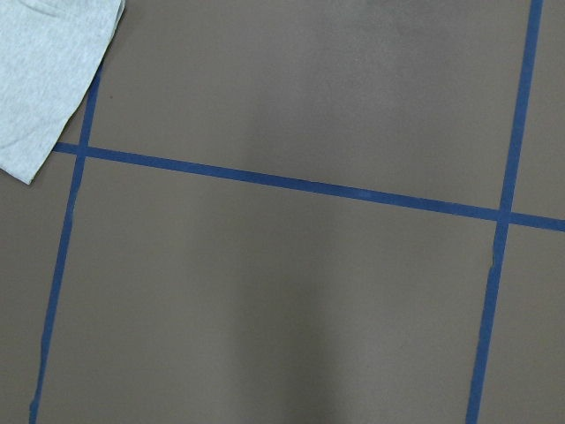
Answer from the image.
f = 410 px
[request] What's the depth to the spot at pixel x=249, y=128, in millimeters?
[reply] Its depth is about 388 mm.
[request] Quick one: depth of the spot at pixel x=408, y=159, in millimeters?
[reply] Its depth is about 370 mm.
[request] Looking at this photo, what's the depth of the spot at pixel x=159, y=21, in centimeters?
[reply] The spot at pixel x=159, y=21 sits about 40.6 cm away.
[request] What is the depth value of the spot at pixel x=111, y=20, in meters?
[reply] 0.405 m from the camera.
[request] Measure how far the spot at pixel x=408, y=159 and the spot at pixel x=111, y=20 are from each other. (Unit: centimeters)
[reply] Best guess: 31.9 cm.
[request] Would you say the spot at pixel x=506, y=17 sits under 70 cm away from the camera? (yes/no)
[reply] yes
